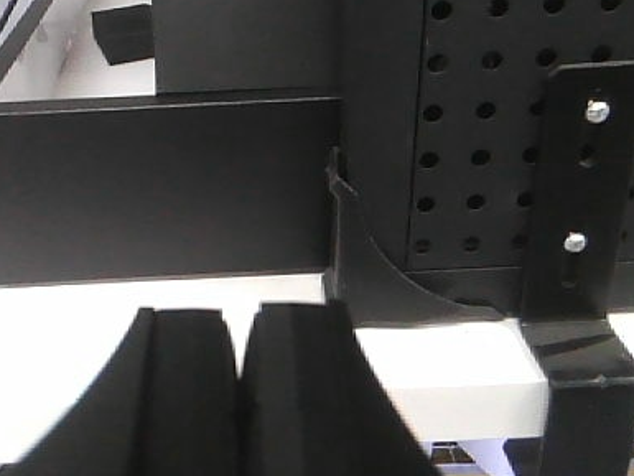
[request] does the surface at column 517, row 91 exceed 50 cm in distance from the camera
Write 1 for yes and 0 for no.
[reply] 0
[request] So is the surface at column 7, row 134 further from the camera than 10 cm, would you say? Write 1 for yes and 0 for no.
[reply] 1
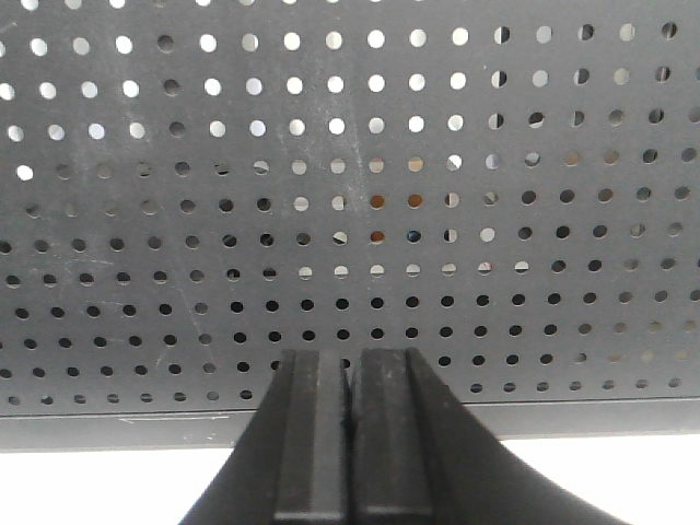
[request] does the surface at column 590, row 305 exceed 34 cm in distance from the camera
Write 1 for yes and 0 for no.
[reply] 0
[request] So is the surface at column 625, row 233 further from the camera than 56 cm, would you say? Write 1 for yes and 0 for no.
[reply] 0
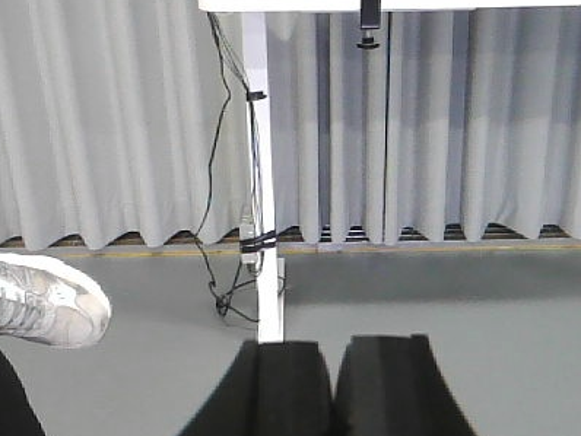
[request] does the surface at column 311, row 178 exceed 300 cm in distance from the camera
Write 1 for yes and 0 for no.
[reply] 0
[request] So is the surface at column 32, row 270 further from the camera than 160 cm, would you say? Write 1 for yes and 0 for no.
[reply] 0
